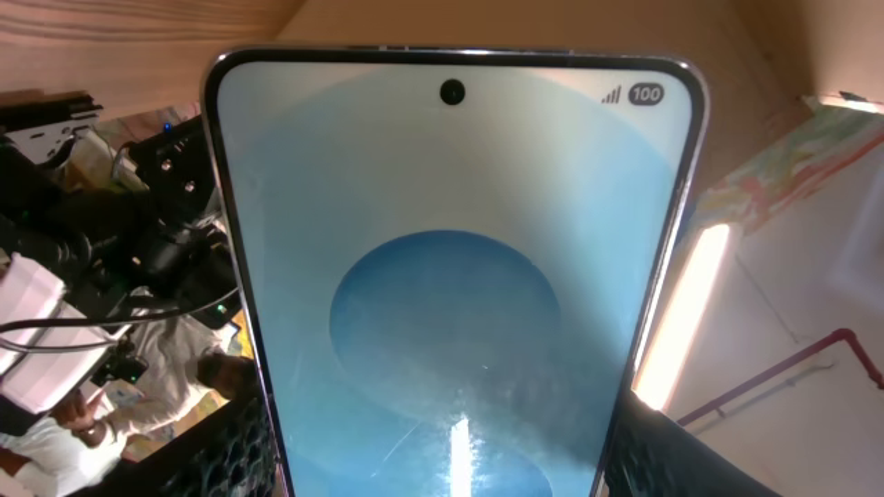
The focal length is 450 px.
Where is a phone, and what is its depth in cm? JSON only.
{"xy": [456, 181], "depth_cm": 6.8}
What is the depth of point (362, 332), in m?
0.080
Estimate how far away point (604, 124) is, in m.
0.064
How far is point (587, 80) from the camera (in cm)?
6.2
